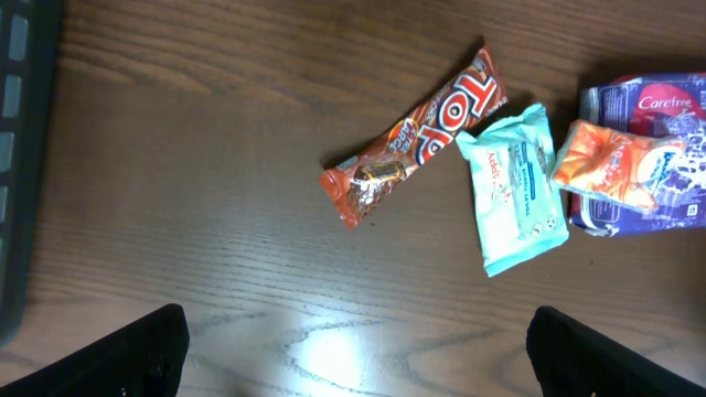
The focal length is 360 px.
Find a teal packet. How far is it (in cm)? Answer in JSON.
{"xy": [516, 188], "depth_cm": 28.5}
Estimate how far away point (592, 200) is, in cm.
28.2
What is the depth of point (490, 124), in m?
0.309
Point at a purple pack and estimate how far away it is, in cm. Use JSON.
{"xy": [634, 218], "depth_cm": 27.9}
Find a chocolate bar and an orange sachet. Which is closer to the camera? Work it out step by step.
Chocolate bar: pixel (414, 132), depth ≈ 29.1 cm
Orange sachet: pixel (607, 165), depth ≈ 25.4 cm
Compare the depths: 25.4 < 29.1
Answer: orange sachet
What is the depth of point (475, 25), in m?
0.299
